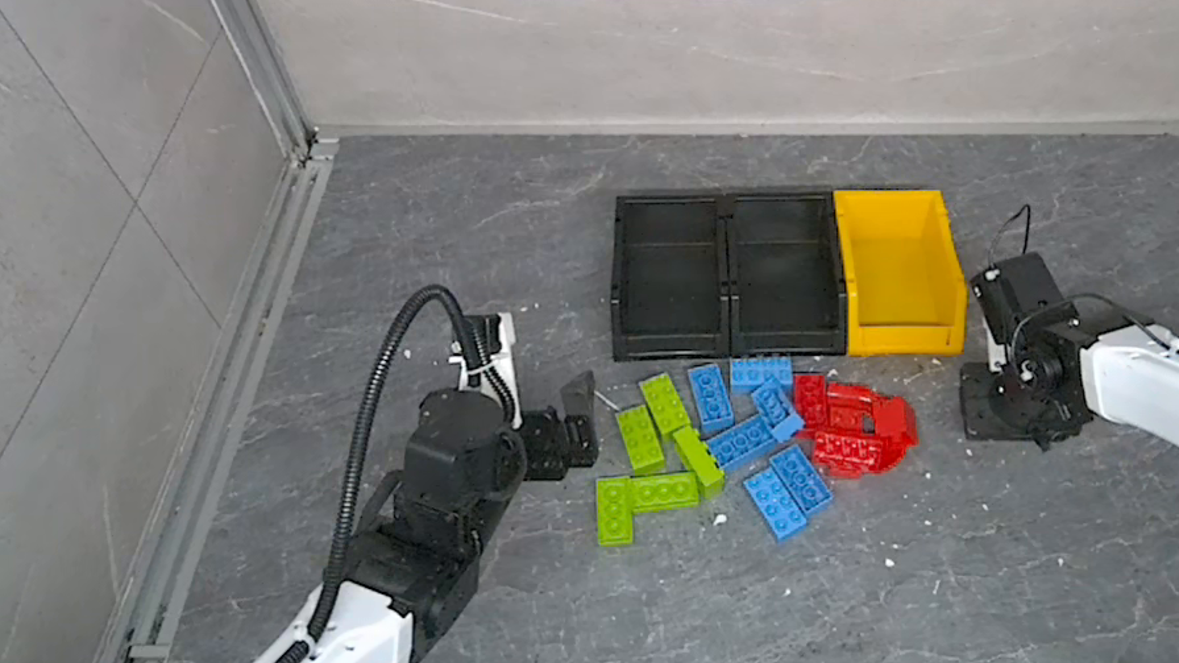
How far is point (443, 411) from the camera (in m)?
0.651
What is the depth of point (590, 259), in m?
1.105
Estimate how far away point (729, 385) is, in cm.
98.4
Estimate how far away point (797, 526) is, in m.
0.890
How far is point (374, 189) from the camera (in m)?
1.179
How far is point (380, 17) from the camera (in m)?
1.135
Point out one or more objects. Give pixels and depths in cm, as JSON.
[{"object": "green lego brick", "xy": [665, 406], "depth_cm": 96.3}]
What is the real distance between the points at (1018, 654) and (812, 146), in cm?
62.4
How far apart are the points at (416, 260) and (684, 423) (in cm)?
38.2
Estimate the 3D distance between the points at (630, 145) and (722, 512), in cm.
49.9
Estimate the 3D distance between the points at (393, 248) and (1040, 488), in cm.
75.2
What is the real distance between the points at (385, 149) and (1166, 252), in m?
0.963
